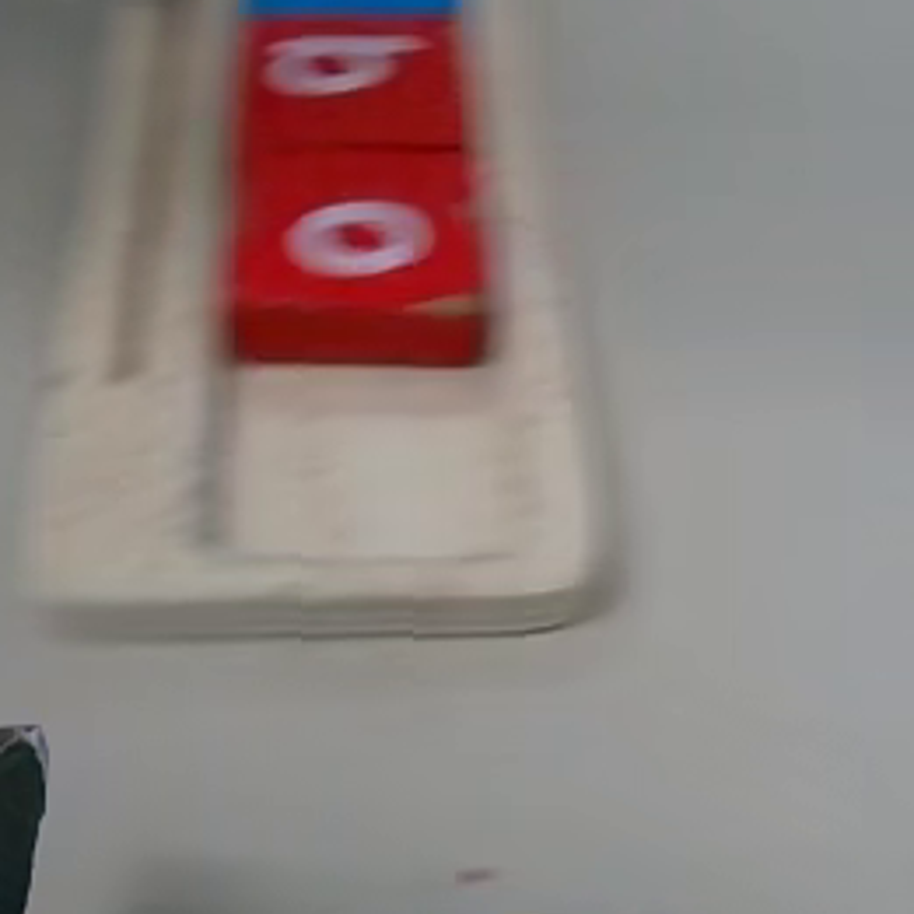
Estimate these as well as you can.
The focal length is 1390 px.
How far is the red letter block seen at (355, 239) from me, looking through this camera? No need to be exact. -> 16 centimeters.
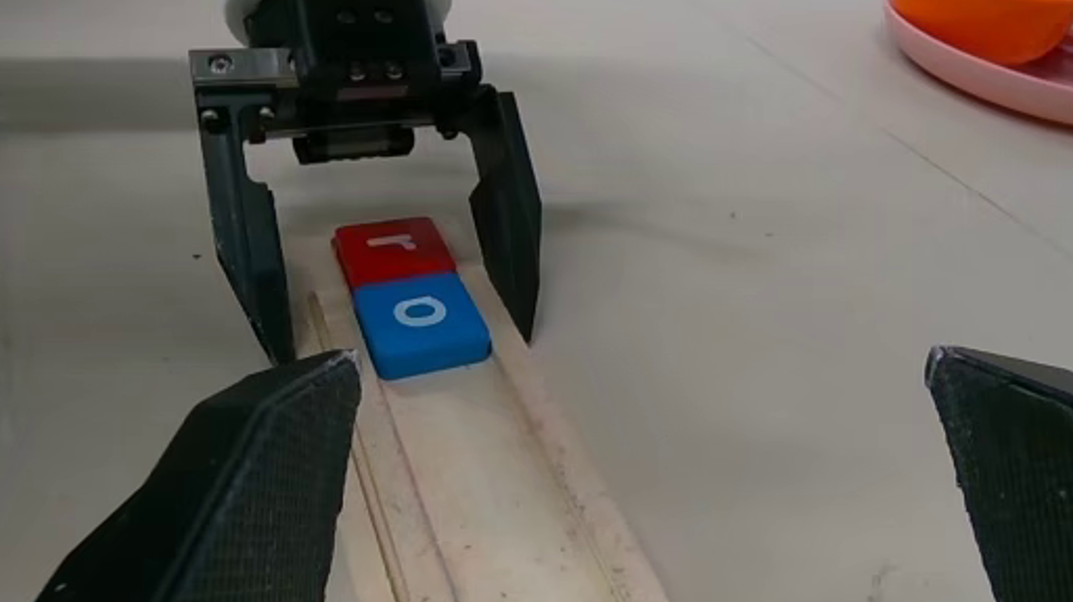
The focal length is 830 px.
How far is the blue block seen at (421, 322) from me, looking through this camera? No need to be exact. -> 23 centimeters.
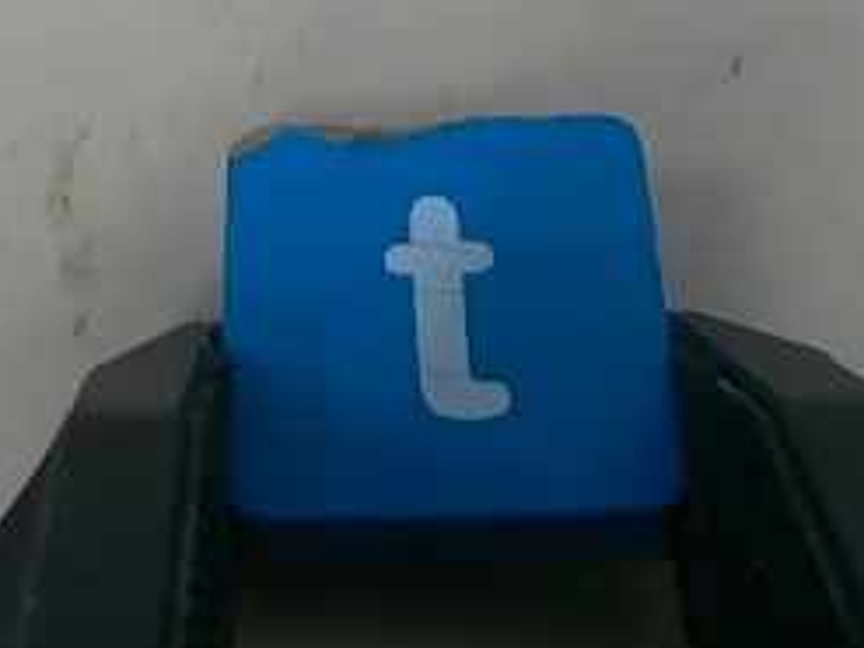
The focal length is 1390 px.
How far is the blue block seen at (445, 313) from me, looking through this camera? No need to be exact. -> 9 centimeters.
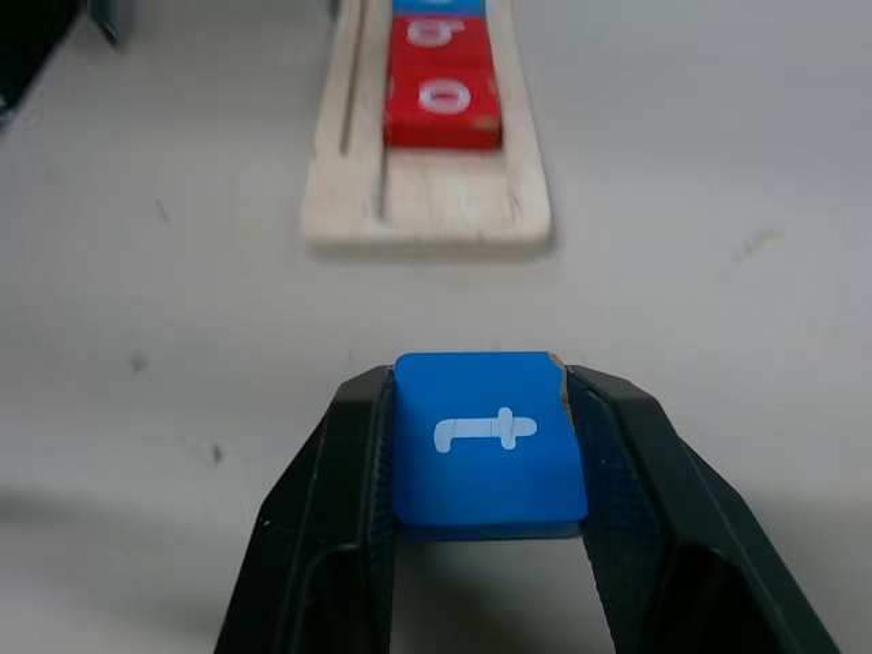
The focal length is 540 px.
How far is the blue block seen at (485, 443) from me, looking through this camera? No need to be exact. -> 9 centimeters.
